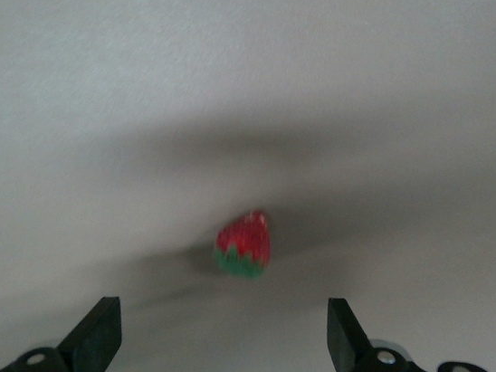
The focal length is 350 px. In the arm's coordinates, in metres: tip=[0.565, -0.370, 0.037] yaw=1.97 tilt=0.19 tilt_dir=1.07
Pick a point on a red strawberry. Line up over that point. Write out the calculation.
Red strawberry: pixel (243, 243)
Where the gripper would land: (220, 261)
Error right in the picture: about 0.011 m
Error up in the picture: about 0.021 m
Picture right, in the arm's axes = (cos(yaw), sin(yaw)) = (cos(1.97), sin(1.97)) = (-0.389, 0.921)
Picture up, in the arm's axes = (-sin(yaw), cos(yaw)) = (-0.921, -0.389)
Move = error right * picture right + error up * picture up = 0.011 * (-0.389, 0.921) + 0.021 * (-0.921, -0.389) = (-0.024, 0.002) m
Target = tip + move = (0.565, -0.370) + (-0.024, 0.002) = (0.541, -0.368) m
Length of the move = sqrt((-0.024)^2 + 0.002^2) = 0.024 m
Lined up before the move (within 0.02 m)? 0.024 >= 0.02, so no
